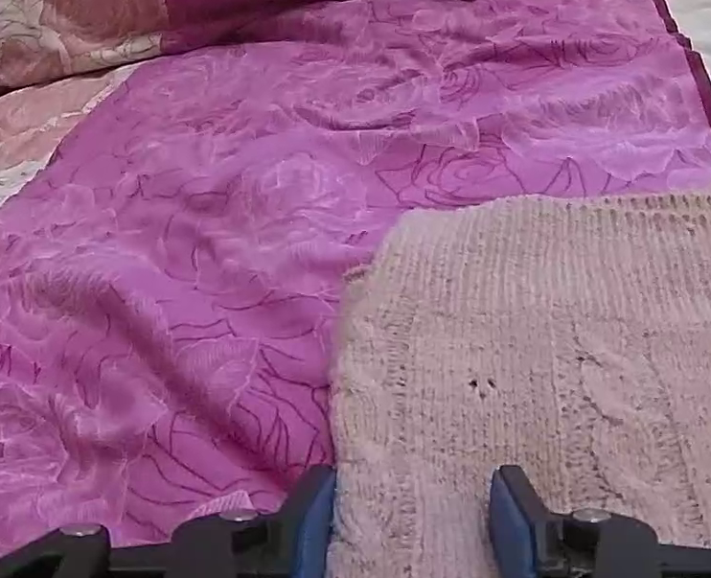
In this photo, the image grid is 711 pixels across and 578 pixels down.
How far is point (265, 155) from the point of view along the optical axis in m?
0.351

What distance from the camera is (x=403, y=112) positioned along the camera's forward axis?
0.389 metres

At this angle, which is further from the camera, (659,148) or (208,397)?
(659,148)

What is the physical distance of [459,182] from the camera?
0.320 m

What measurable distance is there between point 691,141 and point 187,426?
263 millimetres

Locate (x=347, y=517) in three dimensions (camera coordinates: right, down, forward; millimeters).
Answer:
(-2, 50, 152)

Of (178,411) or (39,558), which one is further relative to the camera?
(178,411)

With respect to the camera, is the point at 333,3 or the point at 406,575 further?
the point at 333,3

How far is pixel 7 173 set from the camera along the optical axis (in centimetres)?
45.1

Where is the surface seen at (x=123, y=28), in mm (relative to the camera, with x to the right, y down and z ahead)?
(-199, -220, 558)

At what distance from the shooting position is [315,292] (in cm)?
26.3

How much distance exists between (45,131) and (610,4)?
1.401 ft

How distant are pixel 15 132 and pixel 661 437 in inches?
20.07

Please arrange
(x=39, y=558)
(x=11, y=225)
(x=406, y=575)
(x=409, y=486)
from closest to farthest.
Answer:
(x=39, y=558)
(x=406, y=575)
(x=409, y=486)
(x=11, y=225)

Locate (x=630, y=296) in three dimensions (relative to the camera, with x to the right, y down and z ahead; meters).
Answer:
(0.085, 0.002, 0.213)

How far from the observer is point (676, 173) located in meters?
0.297

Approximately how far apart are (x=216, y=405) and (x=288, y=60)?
1.063 feet

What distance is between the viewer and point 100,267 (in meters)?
0.295

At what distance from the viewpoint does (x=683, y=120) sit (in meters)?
0.332

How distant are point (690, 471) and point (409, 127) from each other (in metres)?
0.264

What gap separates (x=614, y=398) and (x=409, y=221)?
109 mm

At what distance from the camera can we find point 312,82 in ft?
1.446

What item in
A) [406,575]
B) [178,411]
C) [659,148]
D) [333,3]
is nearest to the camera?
[406,575]
